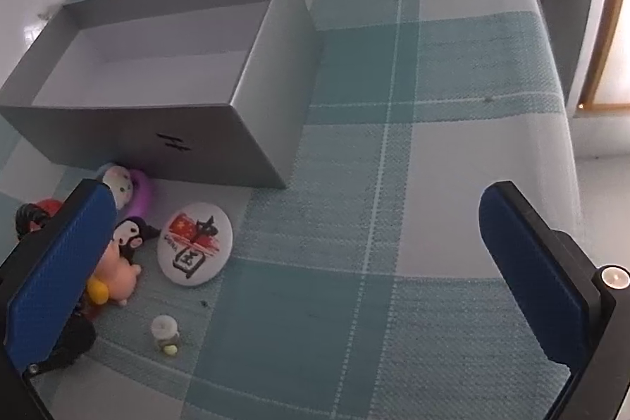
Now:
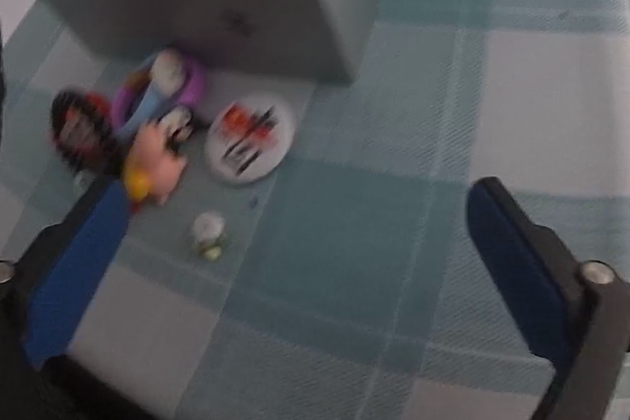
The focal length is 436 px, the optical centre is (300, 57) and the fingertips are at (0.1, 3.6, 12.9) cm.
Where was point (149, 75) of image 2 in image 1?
[101, 184]
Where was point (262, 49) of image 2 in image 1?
[200, 162]
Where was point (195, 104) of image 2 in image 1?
[144, 215]
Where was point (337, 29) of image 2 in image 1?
[262, 145]
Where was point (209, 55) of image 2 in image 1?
[153, 168]
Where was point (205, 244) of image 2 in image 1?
[164, 341]
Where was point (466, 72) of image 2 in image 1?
[393, 168]
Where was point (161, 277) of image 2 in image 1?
[128, 371]
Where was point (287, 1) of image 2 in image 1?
[213, 125]
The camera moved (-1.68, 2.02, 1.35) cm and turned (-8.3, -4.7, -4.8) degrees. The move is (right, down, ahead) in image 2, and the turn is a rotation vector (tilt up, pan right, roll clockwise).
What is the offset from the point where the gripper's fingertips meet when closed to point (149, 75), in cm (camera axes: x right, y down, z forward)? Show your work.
Match in image 1: (101, 184)
Lens distortion: too large to triangulate
Estimated depth ≈ 21.6 cm
Right of the camera ≈ -7.8 cm
Down from the camera ≈ 0.9 cm
Offset = (right, down, depth) - fingertips = (-7.8, 0.9, 21.6) - (0.1, 3.6, 12.9) = (-7.9, -2.7, 8.7) cm
Would the fingertips close on that exact spot? no
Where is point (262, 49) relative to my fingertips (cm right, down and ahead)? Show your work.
Match in image 1: (200, 162)
Lens distortion: too large to triangulate
Estimated depth ≈ 18.9 cm
Right of the camera = (x - centre x) * depth / focal length = (262 - 300) * 18.9 / 436 = -1.6 cm
Down from the camera = (y - centre y) * depth / focal length = (49 - 57) * 18.9 / 436 = -0.3 cm
Offset = (right, down, depth) - fingertips = (-1.6, -0.3, 18.9) - (0.1, 3.6, 12.9) = (-1.7, -3.9, 6.0) cm
Would the fingertips close on that exact spot? no
